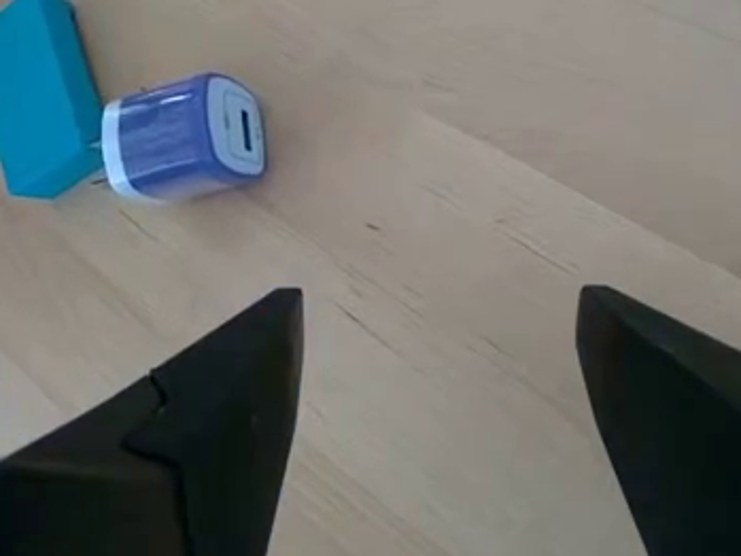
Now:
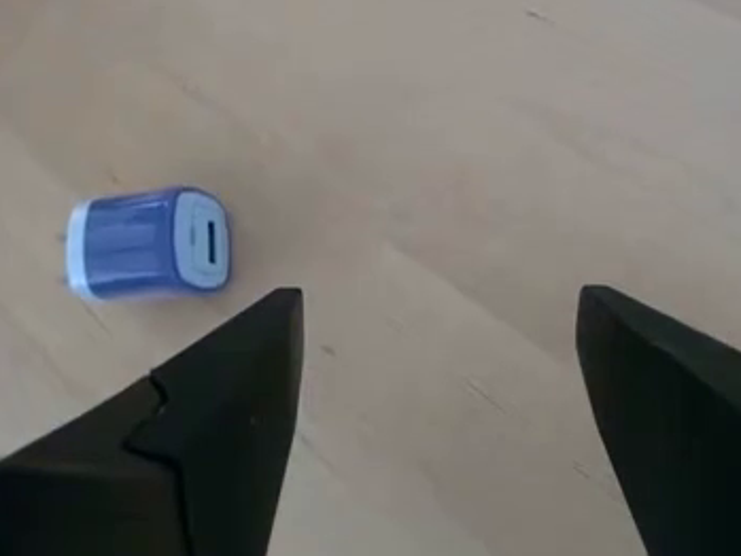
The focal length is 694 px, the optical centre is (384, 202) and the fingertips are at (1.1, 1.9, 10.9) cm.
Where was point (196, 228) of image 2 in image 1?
[229, 115]
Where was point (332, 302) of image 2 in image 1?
[373, 182]
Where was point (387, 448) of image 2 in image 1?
[439, 318]
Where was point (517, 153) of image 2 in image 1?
[553, 7]
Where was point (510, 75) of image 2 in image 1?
out of view
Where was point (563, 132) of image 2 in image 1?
out of view
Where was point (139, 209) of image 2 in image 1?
[169, 102]
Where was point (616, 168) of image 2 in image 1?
[662, 10]
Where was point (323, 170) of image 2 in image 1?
[351, 46]
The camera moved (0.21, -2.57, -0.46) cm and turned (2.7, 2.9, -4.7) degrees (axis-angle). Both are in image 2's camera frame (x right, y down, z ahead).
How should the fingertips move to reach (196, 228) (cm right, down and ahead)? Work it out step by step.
Same point in image 1: (229, 115)
Lens distortion: small
Corrected for the turn = (229, 115) rotated by (-2.7, -2.9, 4.7) degrees = (199, 133)
Shift in y = 133 − 228 = -95 px
Pixels from centre = 133 − 202 = -69 px
Depth = (focal length × move down − pixels from centre × move ahead) ÷ shift = (694 × (-2.57) − (-69) × (-0.46)) ÷ (-95) = (-1783.58 − 31.74) ÷ (-95) = -1815.32 ÷ (-95) = 19.1 cm
Right of the camera = (x − centre x) × depth ÷ focal length = (196 − 384) × 19.1 ÷ 694 = -5.2 cm
Down from the camera = (y − centre y) × depth ÷ focal length = (228 − 202) × 19.1 ÷ 694 = 0.7 cm
From the fingertips = (right, down, depth) − fingertips = (-5.2, 0.7, 19.1) − (1.1, 1.9, 10.9) = (-6.3, -1.2, 8.2) cm
Between the fingers? no
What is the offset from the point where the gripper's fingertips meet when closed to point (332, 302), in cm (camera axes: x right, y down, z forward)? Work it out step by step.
Same point in image 1: (373, 182)
Lens distortion: small
Corrected for the turn = (373, 182) rotated by (-2.7, -2.9, 4.7) degrees = (338, 212)
Shift in y = 212 − 302 = -90 px
Pixels from centre = 212 − 202 = 10 px
Depth = (focal length × move down − pixels from centre × move ahead) ÷ shift = (694 × (-2.57) − 10 × (-0.46)) ÷ (-90) = (-1783.58 − (-4.6)) ÷ (-90) = -1778.98 ÷ (-90) = 19.8 cm
Right of the camera = (x − centre x) × depth ÷ focal length = (332 − 384) × 19.8 ÷ 694 = -1.5 cm
Down from the camera = (y − centre y) × depth ÷ focal length = (302 − 202) × 19.8 ÷ 694 = 2.9 cm
From the fingertips = (right, down, depth) − fingertips = (-1.5, 2.9, 19.8) − (1.1, 1.9, 10.9) = (-2.6, 1.0, 8.9) cm
Between the fingers? no
